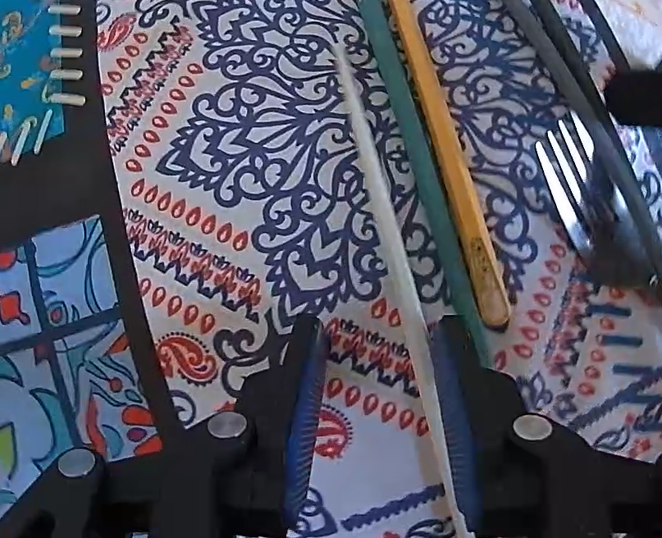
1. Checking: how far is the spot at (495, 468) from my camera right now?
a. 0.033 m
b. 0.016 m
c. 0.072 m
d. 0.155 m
c. 0.072 m
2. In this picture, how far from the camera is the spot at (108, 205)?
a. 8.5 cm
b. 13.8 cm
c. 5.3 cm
b. 13.8 cm
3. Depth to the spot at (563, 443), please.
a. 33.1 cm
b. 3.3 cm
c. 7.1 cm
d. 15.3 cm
c. 7.1 cm
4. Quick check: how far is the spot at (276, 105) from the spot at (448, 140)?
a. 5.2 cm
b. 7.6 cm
a. 5.2 cm
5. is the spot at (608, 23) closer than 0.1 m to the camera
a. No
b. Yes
a. No
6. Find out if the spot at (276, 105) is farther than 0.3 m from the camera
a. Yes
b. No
b. No
